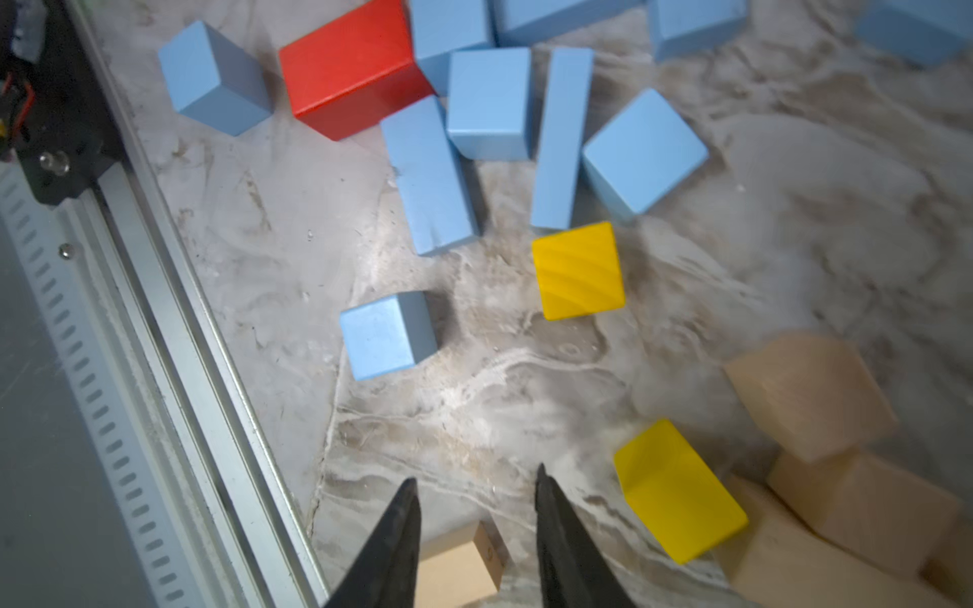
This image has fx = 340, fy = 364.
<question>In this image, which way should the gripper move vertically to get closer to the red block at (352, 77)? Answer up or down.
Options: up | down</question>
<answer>up</answer>
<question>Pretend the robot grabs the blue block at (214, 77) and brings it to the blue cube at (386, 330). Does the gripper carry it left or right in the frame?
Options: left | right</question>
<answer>right</answer>
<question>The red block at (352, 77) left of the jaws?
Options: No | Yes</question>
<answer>Yes</answer>
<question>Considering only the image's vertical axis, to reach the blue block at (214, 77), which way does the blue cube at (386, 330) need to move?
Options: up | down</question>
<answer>up</answer>
